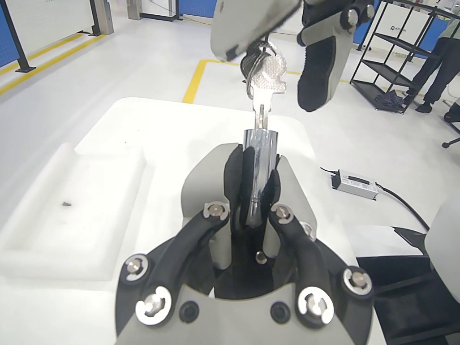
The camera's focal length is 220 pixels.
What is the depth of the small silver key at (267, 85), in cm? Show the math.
Physical size ≈ 3.3 cm
Edge pixels: (267, 53), (267, 114)
Size in pixels = 114 − 53 = 61 px
Distance = focal length × physical size / size in pixels = 220 × 3.3 / 61 = 11.9 cm
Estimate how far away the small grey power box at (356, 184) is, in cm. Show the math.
Physical size ≈ 29.2 cm
Edge pixels: (332, 177), (378, 191)
Size in pixels = √((378 − 332)² + (191 − 177)²) = 48 px
Distance = focal length × physical size / size in pixels = 220 × 29.2 / 48 = 133.8 cm
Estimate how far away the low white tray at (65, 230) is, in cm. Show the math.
Physical size ≈ 16.7 cm
Edge pixels: (24, 197), (126, 227)
Size in pixels = √((126 − 24)² + (227 − 197)²) = 106 px
Distance = focal length × physical size / size in pixels = 220 × 16.7 / 106 = 34.7 cm
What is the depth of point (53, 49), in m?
2.510
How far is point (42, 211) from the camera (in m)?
0.338
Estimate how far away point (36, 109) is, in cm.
159.1
